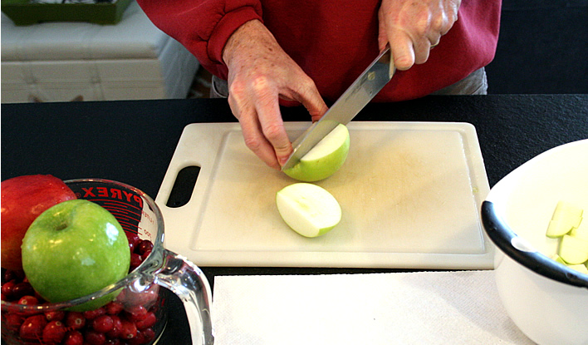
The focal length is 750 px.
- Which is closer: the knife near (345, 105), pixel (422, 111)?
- The knife near (345, 105).
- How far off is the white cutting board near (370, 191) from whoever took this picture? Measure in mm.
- 869 mm.
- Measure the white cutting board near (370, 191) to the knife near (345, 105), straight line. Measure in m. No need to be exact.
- 0.10 m.
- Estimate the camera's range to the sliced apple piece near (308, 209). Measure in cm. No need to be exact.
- 81 cm.
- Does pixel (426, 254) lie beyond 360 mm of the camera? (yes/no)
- Yes.
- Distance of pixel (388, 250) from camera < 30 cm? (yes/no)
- No.
